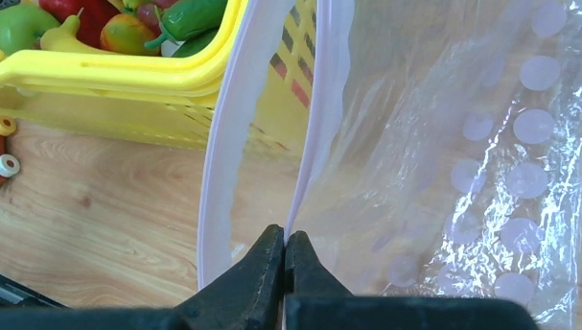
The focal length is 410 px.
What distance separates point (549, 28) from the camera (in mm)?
337

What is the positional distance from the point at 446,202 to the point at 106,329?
32.3cm

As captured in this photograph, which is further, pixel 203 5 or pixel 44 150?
pixel 44 150

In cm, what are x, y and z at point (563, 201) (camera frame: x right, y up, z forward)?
(20.6, -2.8, 30.1)

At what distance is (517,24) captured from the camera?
340mm

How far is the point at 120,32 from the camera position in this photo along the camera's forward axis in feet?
1.216

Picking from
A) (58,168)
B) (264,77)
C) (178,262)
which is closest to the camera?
(264,77)

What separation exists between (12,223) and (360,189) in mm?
456

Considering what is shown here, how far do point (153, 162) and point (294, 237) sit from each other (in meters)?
0.367

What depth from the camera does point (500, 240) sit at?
1.007 ft

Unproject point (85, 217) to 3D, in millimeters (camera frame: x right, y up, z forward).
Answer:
(-238, -61, 479)

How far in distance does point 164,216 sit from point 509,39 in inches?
14.42

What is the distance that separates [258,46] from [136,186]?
0.382 meters

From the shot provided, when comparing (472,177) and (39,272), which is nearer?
(472,177)

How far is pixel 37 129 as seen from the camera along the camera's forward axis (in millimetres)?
553

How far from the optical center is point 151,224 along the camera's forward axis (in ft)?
1.448

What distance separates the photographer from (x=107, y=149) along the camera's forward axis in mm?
497

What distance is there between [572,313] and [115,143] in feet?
1.577

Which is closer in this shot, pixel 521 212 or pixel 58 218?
pixel 521 212

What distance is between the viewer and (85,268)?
457 millimetres

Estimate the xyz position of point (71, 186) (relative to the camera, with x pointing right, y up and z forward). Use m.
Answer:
(-0.265, -0.027, 0.502)

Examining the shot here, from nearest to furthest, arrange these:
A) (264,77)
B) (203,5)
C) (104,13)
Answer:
(264,77)
(203,5)
(104,13)

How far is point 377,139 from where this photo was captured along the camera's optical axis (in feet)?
1.063
